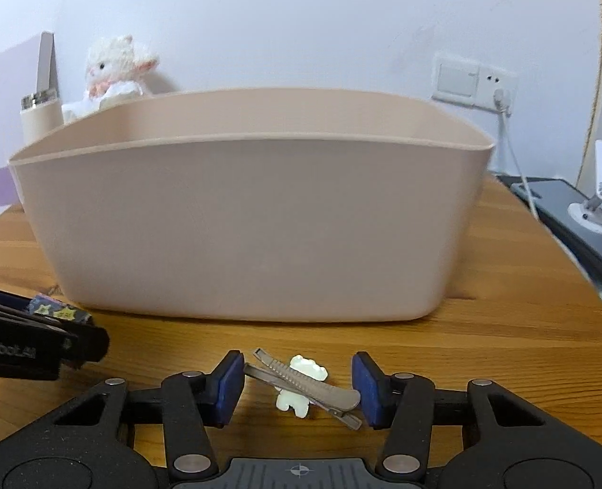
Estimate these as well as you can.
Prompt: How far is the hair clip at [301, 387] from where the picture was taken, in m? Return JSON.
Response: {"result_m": 0.129}

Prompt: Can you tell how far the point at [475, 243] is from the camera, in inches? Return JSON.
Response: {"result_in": 12.4}

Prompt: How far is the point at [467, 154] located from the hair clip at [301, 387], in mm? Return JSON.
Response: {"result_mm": 124}

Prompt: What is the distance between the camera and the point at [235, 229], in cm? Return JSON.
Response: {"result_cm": 16.9}

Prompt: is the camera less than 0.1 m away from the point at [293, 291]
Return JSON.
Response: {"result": false}

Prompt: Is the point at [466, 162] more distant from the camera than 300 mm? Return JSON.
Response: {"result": false}

